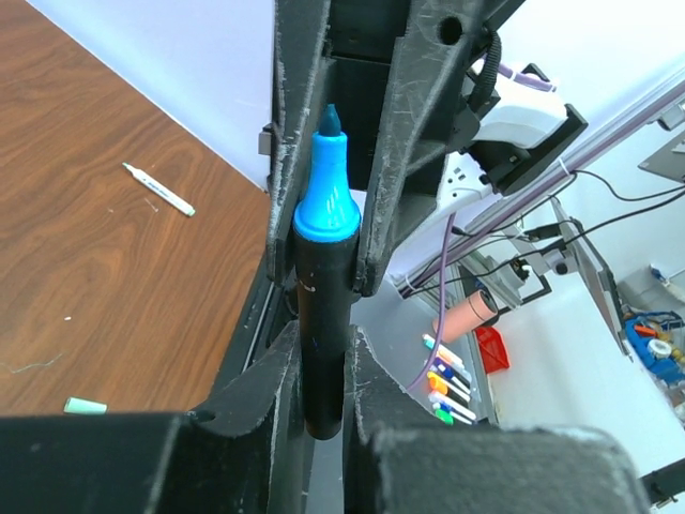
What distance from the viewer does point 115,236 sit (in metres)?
0.494

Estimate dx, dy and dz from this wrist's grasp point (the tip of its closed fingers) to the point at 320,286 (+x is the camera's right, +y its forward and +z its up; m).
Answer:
(0.001, -0.045, 0.018)

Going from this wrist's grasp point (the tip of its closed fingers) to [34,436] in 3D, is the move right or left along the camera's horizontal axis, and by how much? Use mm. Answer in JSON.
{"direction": "left", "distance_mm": 16}

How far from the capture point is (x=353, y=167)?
0.173 meters

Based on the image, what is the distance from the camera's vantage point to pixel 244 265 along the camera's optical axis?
63.4 centimetres

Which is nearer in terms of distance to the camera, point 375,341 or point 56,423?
point 56,423

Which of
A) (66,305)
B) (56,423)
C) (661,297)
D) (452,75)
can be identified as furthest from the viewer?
(661,297)

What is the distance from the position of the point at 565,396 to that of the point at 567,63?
2273 mm

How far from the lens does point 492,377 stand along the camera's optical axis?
290.3 centimetres

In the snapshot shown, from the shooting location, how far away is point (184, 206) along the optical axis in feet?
1.992

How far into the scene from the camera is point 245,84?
0.740 meters

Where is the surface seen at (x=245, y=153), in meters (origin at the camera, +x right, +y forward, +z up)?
(-0.202, 0.810, 0.207)

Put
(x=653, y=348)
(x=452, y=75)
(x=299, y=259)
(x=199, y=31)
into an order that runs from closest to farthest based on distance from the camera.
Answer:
1. (x=299, y=259)
2. (x=452, y=75)
3. (x=199, y=31)
4. (x=653, y=348)

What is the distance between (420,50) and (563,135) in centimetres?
38.7

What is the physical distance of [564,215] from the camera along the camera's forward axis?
0.923 metres

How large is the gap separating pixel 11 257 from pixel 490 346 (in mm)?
3049

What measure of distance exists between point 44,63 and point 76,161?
0.602ft

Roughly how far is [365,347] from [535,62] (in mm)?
710

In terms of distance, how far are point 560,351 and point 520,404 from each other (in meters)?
0.417

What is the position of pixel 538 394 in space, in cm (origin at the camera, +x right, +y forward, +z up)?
(117.1, 255.9, -82.8)

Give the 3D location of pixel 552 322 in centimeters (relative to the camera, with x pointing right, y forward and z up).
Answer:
(137.1, 279.6, -42.0)

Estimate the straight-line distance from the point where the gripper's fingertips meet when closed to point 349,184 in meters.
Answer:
0.064

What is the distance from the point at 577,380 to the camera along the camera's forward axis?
2429mm

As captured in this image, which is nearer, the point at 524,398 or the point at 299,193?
the point at 299,193

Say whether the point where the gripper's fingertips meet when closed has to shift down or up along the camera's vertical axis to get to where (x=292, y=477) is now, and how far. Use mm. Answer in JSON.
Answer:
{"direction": "down", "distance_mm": 29}

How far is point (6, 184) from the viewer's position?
1.427ft
